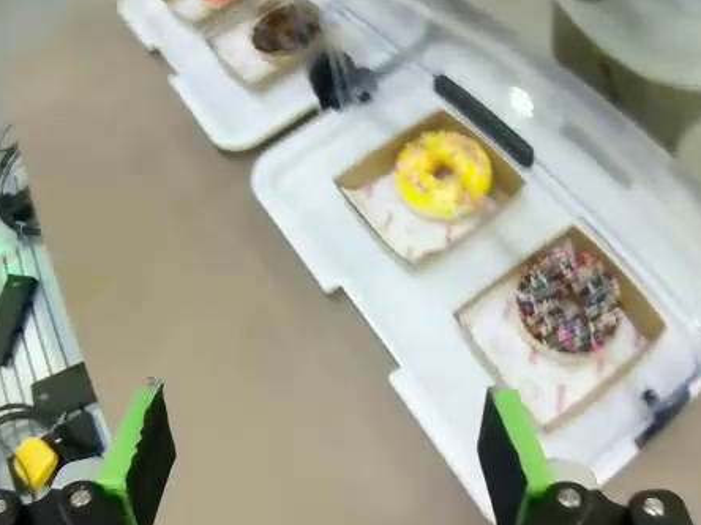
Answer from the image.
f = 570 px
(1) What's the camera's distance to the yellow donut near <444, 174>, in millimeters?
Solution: Approximately 563 mm.
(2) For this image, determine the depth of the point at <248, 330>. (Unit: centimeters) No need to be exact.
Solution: Approximately 55 cm.
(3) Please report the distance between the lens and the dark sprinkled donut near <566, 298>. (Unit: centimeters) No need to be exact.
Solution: Approximately 47 cm.
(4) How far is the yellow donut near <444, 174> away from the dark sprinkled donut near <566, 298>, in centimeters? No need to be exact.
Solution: Approximately 18 cm.
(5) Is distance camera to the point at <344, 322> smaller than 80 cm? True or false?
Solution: True.
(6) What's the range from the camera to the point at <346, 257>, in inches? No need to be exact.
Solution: Approximately 22 in.
